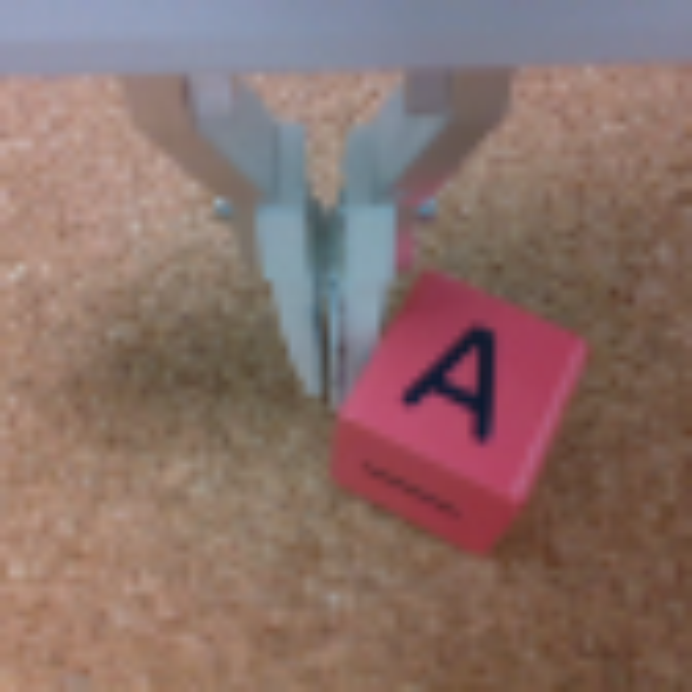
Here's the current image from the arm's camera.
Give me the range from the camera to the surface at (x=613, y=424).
Depth: 18.8 centimetres.

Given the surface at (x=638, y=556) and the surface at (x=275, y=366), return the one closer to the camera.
That's the surface at (x=638, y=556).

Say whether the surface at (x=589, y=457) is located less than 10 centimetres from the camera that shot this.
no

